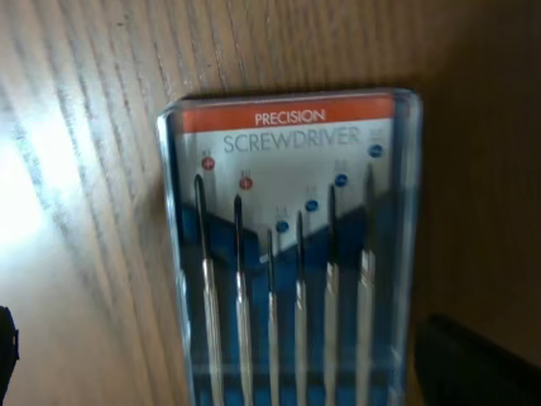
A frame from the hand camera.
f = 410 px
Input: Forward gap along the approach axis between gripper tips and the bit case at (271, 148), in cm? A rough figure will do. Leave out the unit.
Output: 5
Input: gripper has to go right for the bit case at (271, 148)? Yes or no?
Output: Yes
